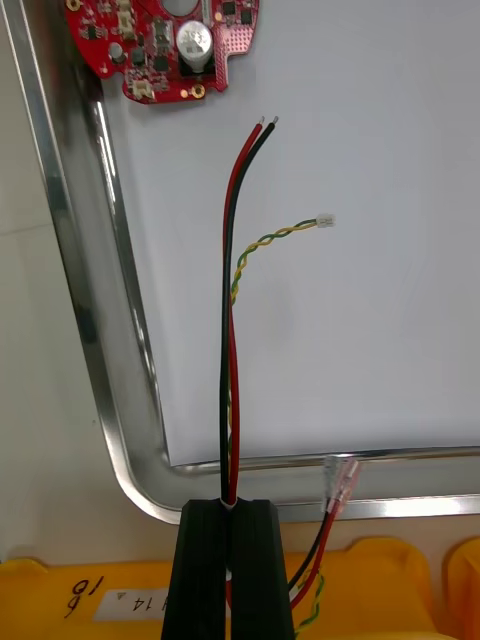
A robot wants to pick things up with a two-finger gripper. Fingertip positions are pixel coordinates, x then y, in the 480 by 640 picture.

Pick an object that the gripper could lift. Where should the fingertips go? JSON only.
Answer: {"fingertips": [[204, 218], [261, 215]]}

